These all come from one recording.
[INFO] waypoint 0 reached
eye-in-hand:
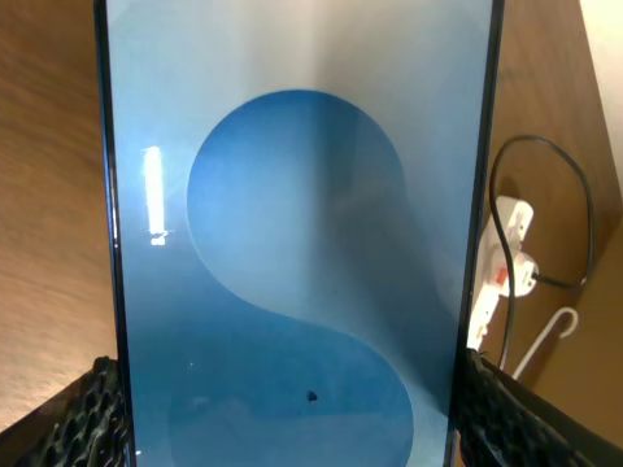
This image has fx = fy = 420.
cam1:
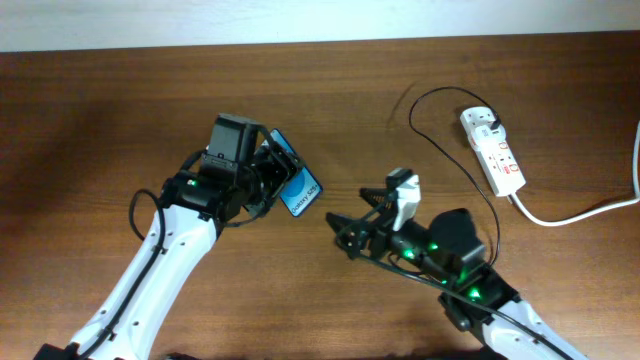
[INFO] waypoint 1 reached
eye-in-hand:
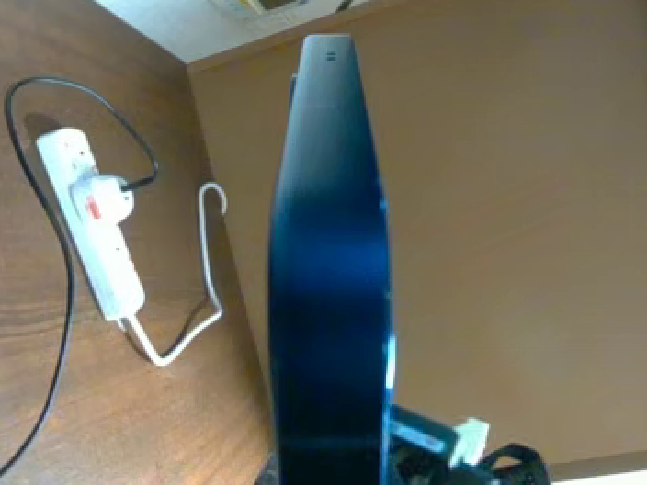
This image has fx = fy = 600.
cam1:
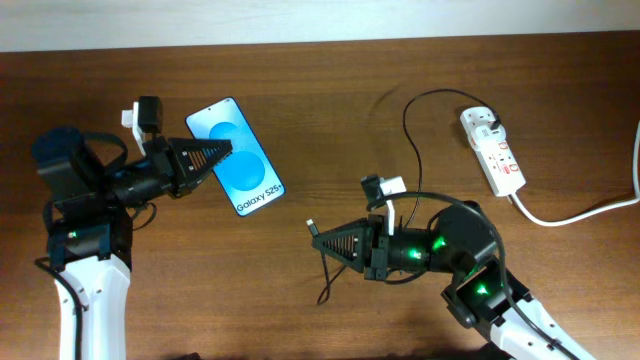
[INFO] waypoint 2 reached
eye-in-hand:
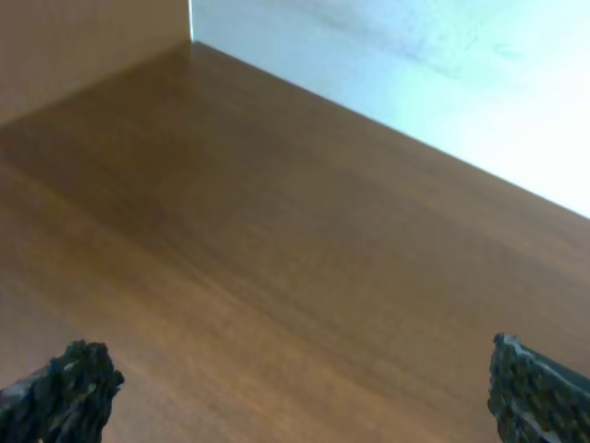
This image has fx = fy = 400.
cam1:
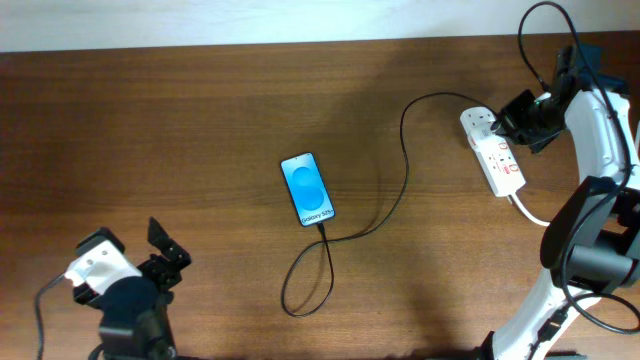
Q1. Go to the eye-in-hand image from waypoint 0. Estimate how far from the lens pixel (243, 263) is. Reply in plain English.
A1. Somewhere near 0.085 meters.

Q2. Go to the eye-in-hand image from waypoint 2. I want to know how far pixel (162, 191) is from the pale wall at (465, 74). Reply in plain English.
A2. 0.440 meters or so.

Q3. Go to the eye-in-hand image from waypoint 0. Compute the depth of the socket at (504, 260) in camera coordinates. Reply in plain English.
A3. I'd estimate 0.464 meters.

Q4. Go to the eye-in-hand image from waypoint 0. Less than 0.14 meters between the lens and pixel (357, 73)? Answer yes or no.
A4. Yes

